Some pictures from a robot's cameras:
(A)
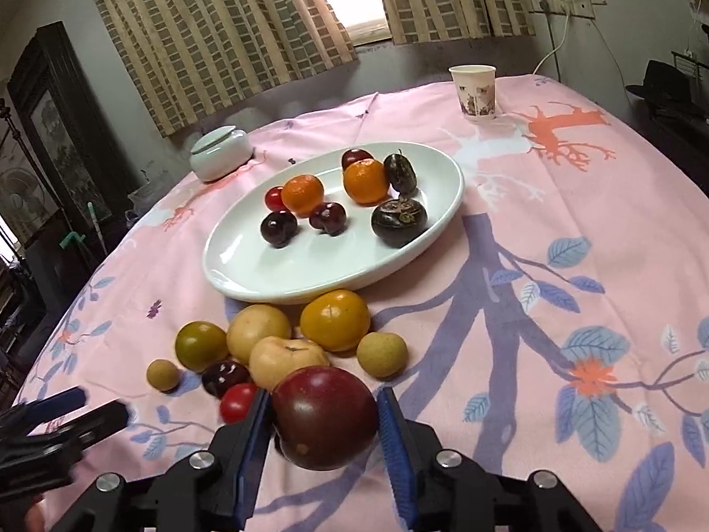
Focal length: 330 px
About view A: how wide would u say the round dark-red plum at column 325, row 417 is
3.6 centimeters, roughly.
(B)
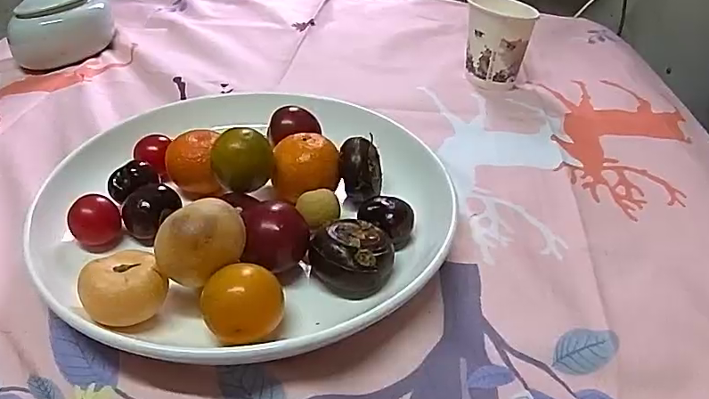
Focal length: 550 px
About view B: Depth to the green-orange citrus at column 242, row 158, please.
It's 31.1 centimeters away.
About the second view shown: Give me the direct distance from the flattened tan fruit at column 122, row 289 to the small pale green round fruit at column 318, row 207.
Straight line: 12.1 centimeters.
